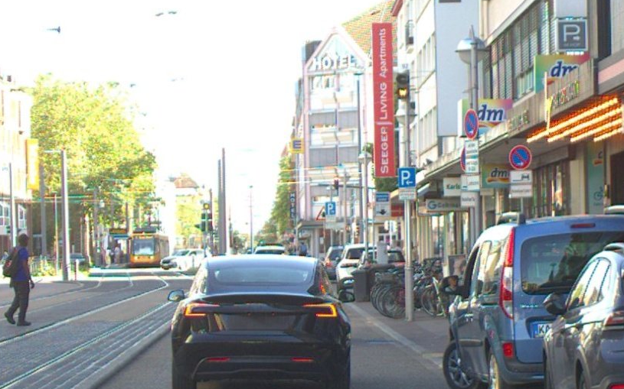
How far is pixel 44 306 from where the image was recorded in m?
51.7

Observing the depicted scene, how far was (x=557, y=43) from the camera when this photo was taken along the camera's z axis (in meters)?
61.7

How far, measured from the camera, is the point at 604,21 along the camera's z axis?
50.0 meters

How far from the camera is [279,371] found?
25.9 m

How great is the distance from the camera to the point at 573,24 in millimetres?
57883

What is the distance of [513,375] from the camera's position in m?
24.7

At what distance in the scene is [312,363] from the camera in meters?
25.6
